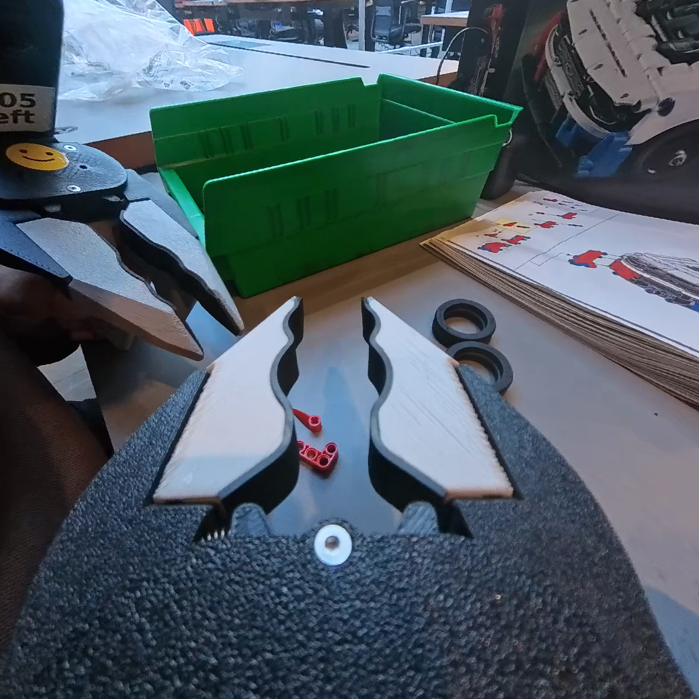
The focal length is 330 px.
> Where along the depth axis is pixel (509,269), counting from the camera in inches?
10.6 in
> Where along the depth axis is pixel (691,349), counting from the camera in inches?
7.9 in
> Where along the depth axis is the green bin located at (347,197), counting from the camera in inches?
9.9 in
